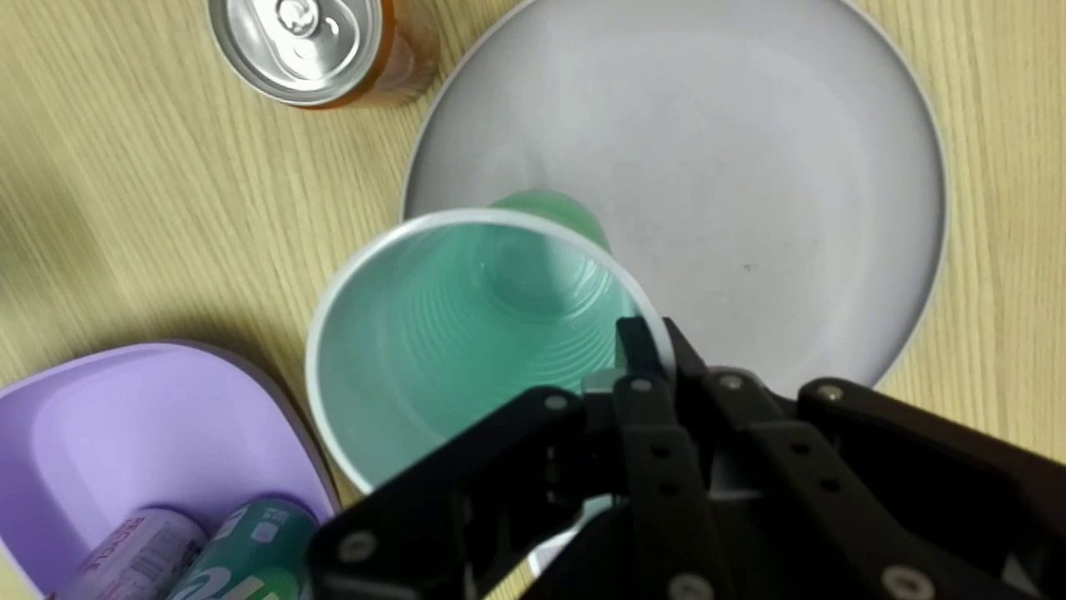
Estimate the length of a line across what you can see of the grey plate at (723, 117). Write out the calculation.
True span ≈ 24.7 cm
Edges: (479, 41), (939, 260)
Span in pixels = √((939 - 479)² + (260 - 41)²) = 509 px
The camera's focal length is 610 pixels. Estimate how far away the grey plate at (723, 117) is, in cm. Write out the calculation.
Distance = focal length · true span / span in pixels = 610 · 24.7 / 509 = 29.6 cm
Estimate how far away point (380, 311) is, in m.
0.189
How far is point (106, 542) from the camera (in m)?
0.322
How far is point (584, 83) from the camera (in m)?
0.287
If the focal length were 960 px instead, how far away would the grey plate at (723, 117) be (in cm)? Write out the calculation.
Distance = focal length · true span / span in pixels = 960 · 24.7 / 509 = 46.6 cm
